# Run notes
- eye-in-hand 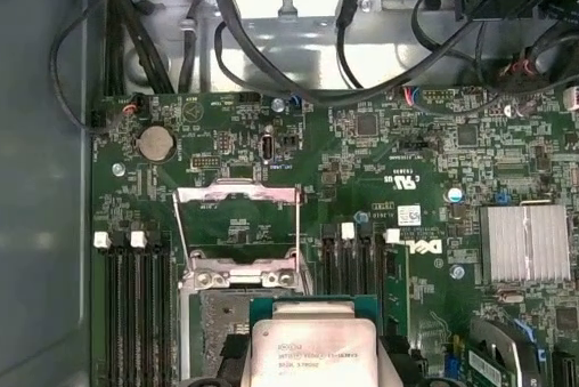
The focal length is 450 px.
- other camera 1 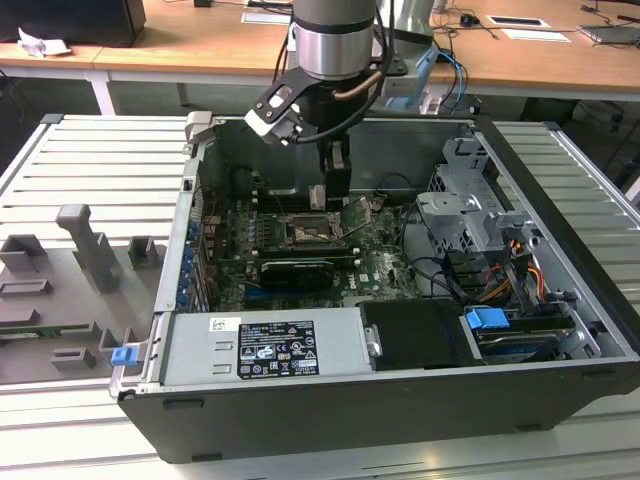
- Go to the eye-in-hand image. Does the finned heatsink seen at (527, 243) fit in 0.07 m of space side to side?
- yes
